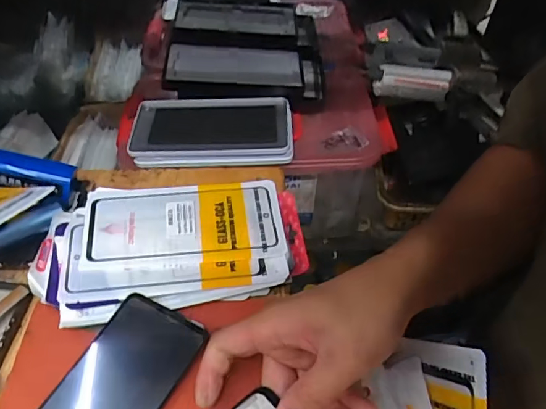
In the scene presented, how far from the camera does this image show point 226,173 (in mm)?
500

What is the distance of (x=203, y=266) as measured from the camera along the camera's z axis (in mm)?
386

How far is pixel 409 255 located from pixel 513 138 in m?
0.164

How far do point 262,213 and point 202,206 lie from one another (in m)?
0.055

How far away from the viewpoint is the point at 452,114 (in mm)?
651

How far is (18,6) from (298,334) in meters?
0.744

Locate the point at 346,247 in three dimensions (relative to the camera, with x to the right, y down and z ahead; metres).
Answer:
(0.100, 0.063, 0.670)

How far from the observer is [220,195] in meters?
0.442

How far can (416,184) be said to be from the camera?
0.600m

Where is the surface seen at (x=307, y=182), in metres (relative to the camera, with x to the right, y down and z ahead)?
(0.038, -0.022, 0.576)

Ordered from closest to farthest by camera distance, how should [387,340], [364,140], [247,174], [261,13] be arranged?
[387,340], [247,174], [364,140], [261,13]

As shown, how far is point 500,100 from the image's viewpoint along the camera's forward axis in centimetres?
62.5

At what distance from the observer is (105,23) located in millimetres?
815

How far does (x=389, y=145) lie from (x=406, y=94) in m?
0.096

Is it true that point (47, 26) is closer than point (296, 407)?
No

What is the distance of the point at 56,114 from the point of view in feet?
2.458

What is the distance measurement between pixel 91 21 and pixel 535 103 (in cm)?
68.8

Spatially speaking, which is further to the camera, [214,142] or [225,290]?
[214,142]

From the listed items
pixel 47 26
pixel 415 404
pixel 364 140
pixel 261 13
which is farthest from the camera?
pixel 47 26

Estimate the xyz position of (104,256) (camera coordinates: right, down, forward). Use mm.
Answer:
(-142, 45, 387)

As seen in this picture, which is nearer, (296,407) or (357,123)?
(296,407)

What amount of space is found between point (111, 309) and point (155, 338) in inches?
1.90

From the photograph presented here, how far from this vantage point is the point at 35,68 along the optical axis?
2.342 ft
